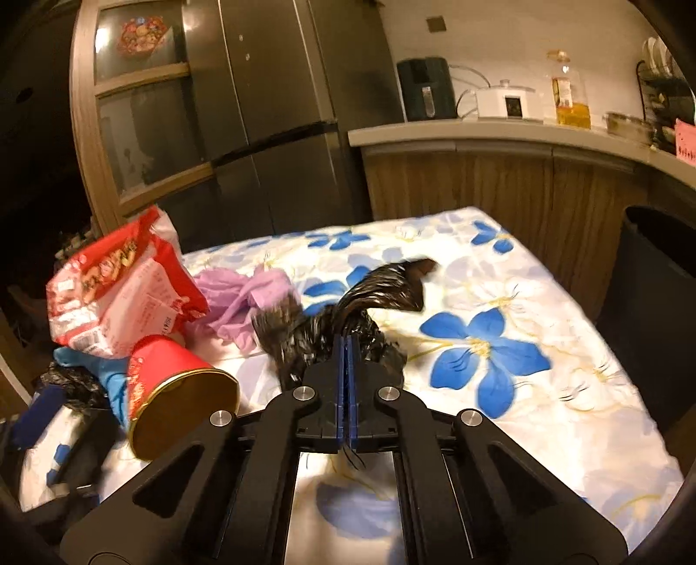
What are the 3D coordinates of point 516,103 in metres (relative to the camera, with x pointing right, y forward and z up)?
(0.591, 0.617, 0.596)

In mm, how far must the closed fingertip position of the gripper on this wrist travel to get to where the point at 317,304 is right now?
116

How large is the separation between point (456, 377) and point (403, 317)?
6.9 centimetres

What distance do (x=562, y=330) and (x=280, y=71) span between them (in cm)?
93.3

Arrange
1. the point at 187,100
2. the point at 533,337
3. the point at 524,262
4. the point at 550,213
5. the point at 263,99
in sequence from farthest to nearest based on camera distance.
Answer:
1. the point at 187,100
2. the point at 263,99
3. the point at 550,213
4. the point at 524,262
5. the point at 533,337

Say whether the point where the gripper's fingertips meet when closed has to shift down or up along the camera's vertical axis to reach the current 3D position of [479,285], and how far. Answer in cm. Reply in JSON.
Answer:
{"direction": "up", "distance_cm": 2.7}

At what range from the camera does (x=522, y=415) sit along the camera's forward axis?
0.366 feet

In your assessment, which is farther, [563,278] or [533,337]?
[563,278]

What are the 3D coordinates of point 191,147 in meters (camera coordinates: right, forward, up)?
(-0.792, 1.080, 0.667)

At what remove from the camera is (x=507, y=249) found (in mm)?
291

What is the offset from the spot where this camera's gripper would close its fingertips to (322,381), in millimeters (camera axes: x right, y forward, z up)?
(-9, -37, -2)

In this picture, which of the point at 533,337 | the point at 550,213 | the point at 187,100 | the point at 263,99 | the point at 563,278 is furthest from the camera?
the point at 187,100

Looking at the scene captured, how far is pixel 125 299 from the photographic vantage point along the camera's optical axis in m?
0.143

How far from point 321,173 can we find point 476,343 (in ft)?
2.460

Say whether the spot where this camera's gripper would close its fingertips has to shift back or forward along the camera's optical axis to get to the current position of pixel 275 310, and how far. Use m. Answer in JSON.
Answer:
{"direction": "forward", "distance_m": 0.041}

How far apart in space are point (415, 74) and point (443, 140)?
443 millimetres

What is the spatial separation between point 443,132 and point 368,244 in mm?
526

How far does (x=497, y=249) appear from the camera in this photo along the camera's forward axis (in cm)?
29.6

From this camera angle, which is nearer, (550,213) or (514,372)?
(514,372)

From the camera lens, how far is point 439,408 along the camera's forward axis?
0.432ft

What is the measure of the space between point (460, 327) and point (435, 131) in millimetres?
672

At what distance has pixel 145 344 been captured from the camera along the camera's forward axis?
0.495 ft

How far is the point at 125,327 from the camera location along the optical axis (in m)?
0.143

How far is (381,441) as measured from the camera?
0.218 feet

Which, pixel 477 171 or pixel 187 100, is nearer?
pixel 477 171

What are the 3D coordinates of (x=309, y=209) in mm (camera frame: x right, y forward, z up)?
(-121, 899, 234)

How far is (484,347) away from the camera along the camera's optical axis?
166 mm
